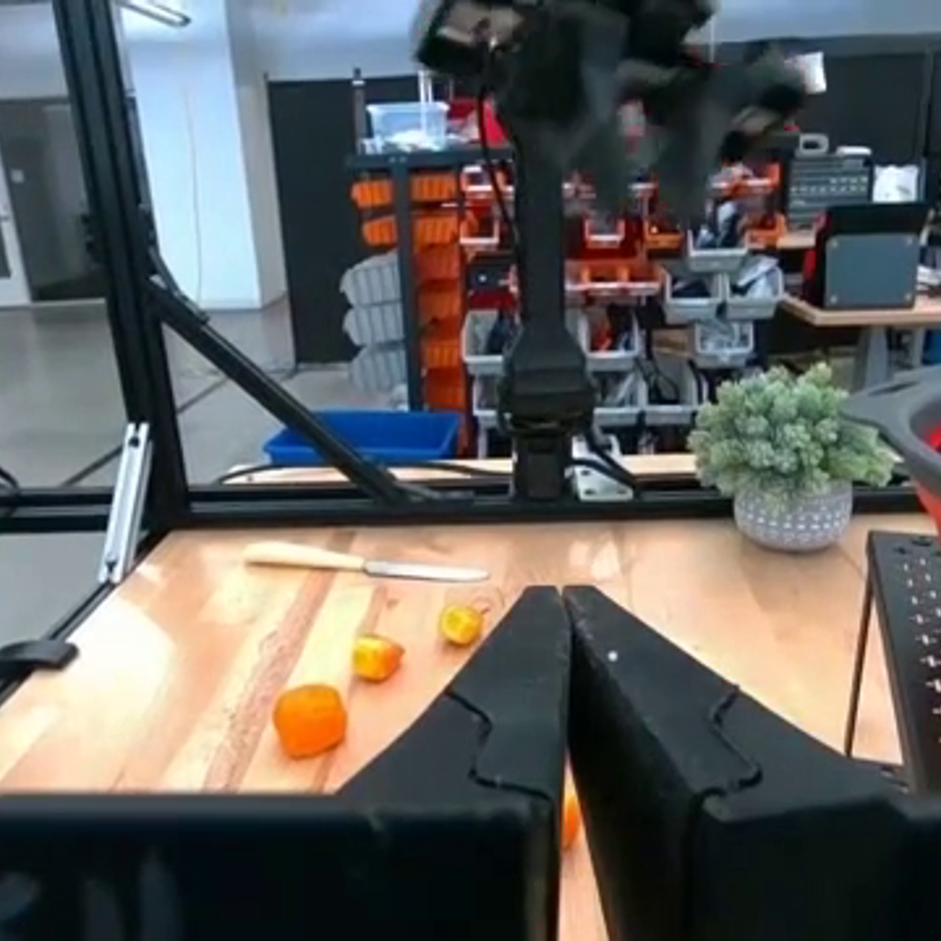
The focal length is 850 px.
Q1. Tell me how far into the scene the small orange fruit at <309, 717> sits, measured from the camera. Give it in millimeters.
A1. About 481 mm.

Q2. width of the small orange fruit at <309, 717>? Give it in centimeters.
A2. Something like 4.0 cm.

